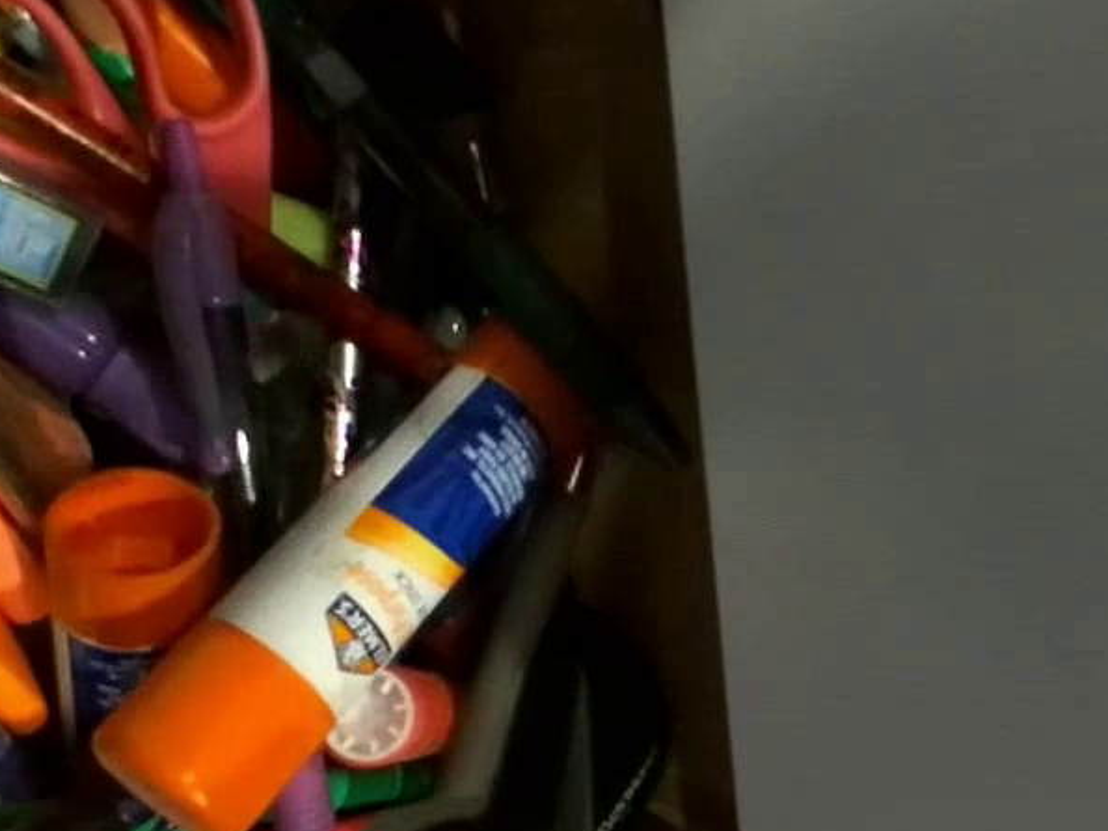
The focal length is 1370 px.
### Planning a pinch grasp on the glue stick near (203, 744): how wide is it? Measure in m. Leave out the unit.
0.026

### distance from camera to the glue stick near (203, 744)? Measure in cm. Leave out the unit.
20.7

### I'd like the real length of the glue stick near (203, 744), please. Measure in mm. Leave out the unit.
99

